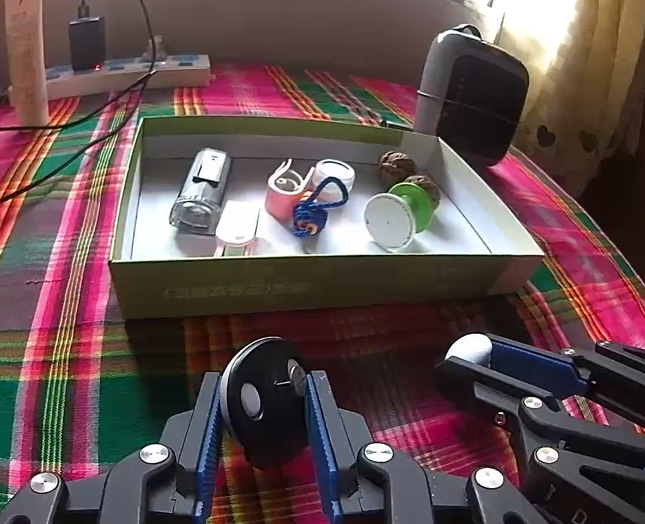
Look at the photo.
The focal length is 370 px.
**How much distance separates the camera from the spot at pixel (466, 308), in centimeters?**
20.2 centimeters

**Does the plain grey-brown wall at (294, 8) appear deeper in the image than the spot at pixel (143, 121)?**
Yes

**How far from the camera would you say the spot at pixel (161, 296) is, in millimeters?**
138 millimeters

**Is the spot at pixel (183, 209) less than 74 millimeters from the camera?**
No

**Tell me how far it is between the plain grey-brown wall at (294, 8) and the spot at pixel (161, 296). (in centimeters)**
55.5 centimeters

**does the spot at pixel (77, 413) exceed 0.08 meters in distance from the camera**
Yes

